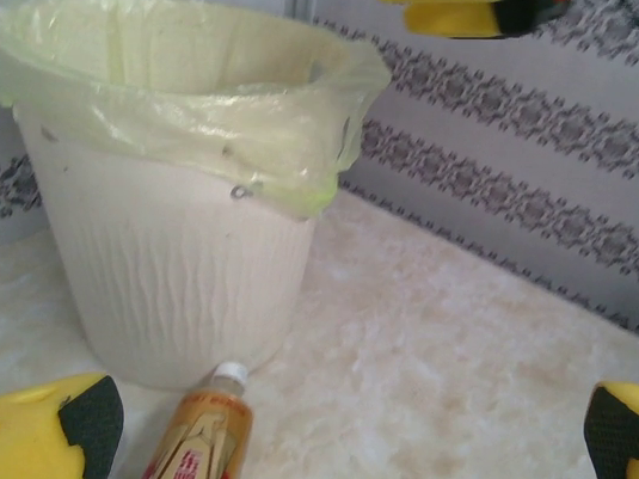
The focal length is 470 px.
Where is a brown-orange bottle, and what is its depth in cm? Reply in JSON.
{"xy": [191, 476], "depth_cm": 31.9}
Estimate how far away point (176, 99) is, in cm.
26.1
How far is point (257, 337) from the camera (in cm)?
43.9
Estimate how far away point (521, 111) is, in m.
0.67
